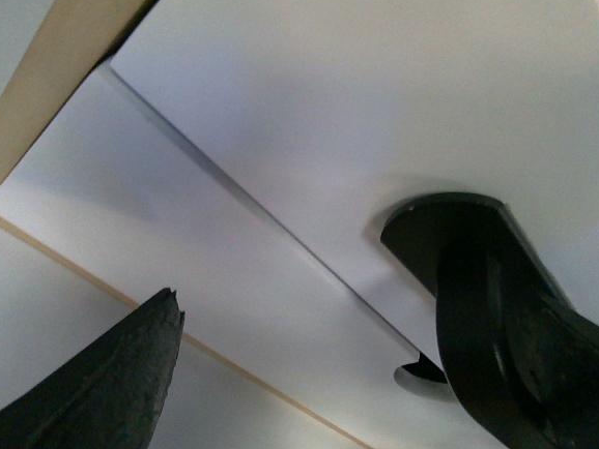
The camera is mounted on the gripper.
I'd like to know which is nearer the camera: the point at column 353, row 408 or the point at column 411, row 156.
The point at column 411, row 156.
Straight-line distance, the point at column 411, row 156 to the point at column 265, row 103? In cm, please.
Around 2.9 cm.
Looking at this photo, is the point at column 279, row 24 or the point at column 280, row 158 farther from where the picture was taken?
The point at column 280, row 158.
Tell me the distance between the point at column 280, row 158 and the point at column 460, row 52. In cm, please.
Around 3.9 cm.
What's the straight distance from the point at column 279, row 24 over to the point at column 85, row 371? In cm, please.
Around 6.6 cm.
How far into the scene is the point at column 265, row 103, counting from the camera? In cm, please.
Around 7.5 cm.
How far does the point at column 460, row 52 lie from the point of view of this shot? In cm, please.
Around 6.2 cm.
